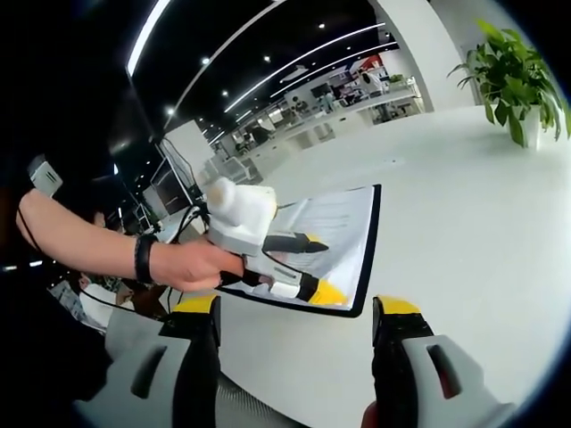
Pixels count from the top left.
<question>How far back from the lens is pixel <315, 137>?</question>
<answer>3357 millimeters</answer>
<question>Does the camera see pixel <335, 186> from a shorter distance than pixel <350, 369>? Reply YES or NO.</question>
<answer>NO</answer>
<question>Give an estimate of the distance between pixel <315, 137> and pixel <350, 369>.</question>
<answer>3651 millimeters</answer>
